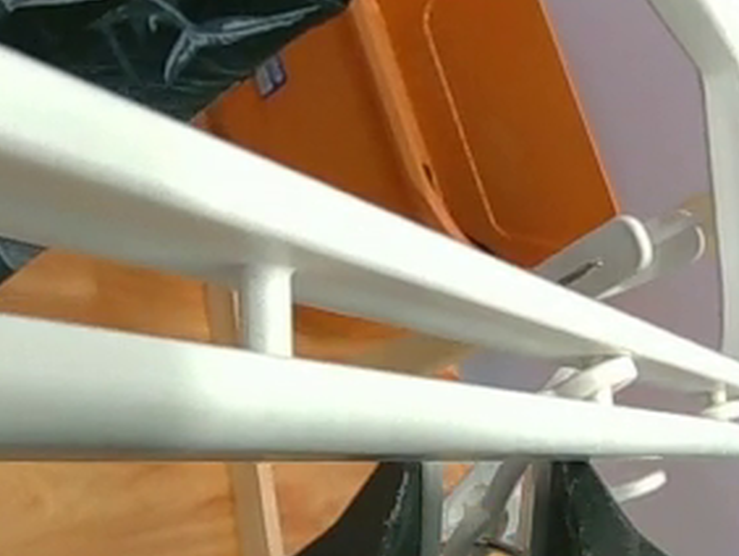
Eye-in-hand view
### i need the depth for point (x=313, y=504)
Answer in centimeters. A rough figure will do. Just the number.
66

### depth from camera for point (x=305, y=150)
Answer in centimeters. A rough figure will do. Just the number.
65

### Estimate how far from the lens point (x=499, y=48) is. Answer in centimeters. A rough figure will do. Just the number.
86

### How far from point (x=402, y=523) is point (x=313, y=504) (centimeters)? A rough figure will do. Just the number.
56

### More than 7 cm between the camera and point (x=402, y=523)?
yes

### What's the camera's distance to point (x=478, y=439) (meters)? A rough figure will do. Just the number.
0.11

